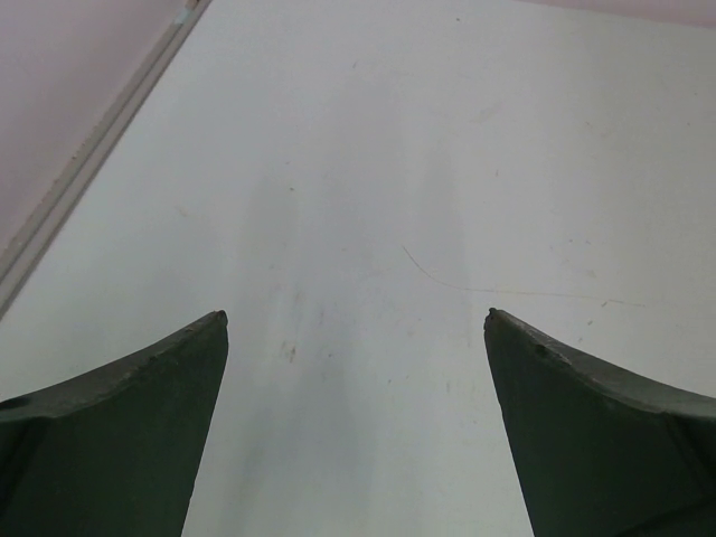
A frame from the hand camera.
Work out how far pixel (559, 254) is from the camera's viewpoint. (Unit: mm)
303 mm
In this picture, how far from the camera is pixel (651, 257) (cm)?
30.6 cm
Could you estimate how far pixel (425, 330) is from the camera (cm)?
26.4 cm
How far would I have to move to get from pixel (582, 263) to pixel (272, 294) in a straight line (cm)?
21.3 cm
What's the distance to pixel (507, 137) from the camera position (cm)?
36.9 cm
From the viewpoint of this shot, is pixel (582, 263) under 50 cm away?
yes
